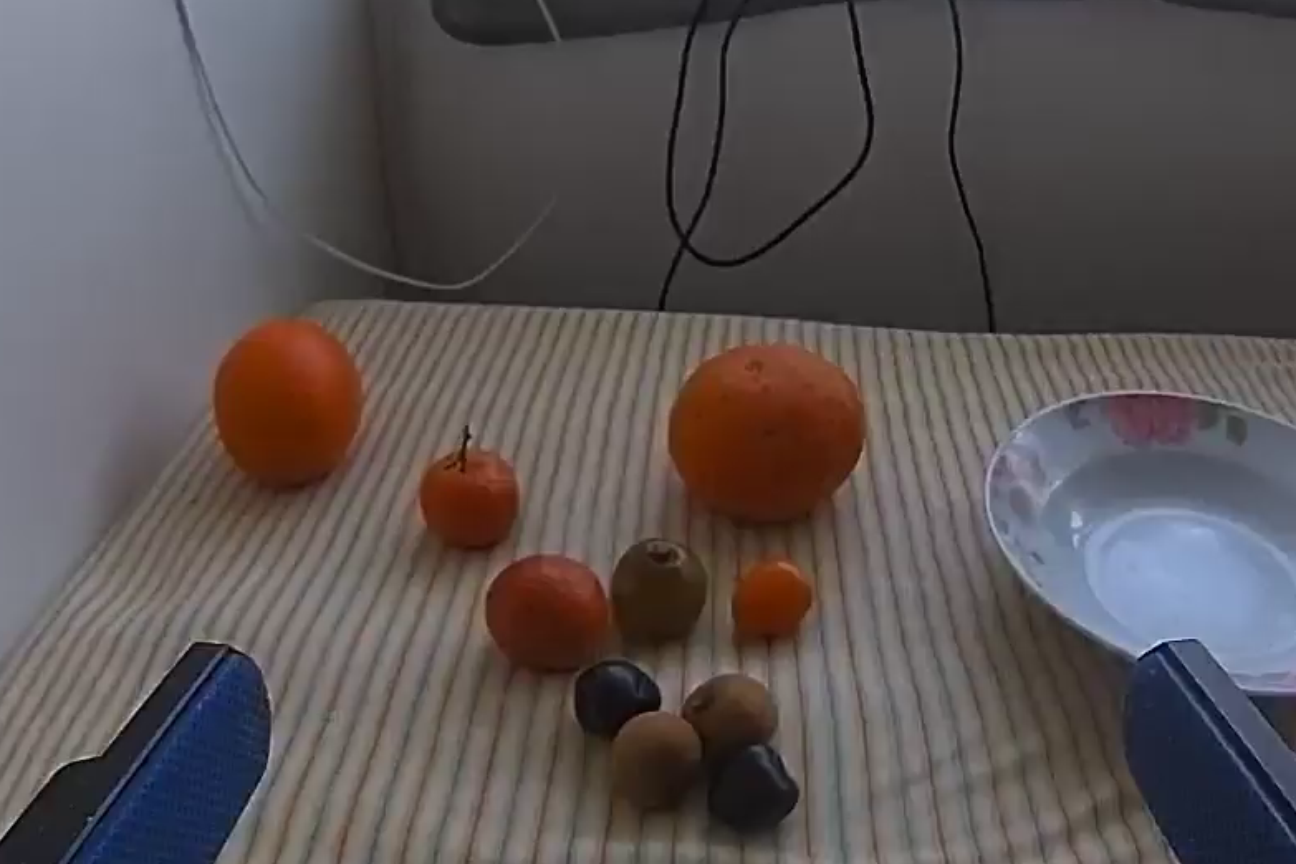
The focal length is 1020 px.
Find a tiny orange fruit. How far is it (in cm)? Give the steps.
Location: (465, 497)
Edges: (432, 462), (508, 534)
Size in pixels = √((508 − 432)² + (534 − 462)²) = 105 px
Actual size ≈ 3.9 cm
Distance = focal length × actual size ÷ size in pixels = 1020 × 3.9 ÷ 105 = 37.9 cm
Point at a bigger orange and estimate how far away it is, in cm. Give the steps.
Location: (768, 422)
Edges: (667, 433), (864, 433)
Size in pixels = 864 − 667 = 197 px
Actual size ≈ 7.4 cm
Distance = focal length × actual size ÷ size in pixels = 1020 × 7.4 ÷ 197 = 38.3 cm
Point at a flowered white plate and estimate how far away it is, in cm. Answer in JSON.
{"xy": [1154, 520], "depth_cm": 37.3}
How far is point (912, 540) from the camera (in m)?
0.38
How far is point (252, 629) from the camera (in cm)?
32.0
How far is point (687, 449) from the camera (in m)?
0.38
